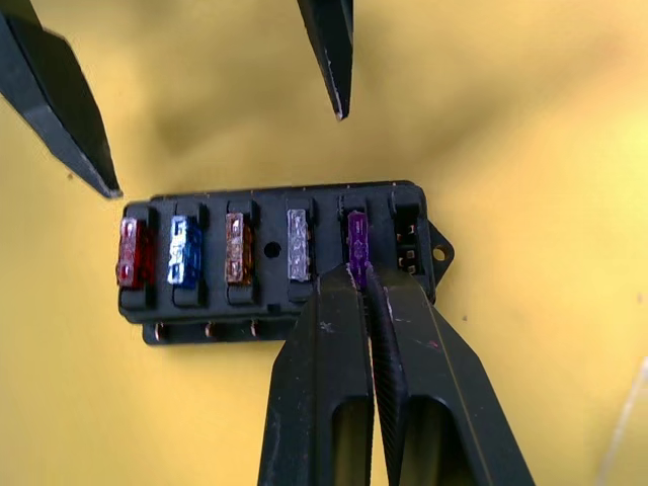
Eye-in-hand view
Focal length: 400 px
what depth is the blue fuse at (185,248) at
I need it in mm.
116 millimeters
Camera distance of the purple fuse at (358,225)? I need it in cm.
11.4 centimeters
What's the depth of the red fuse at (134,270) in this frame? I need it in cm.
11.5 centimeters
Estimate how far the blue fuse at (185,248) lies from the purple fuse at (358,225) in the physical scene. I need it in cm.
5.1 centimeters
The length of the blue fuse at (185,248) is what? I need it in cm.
2.1 centimeters
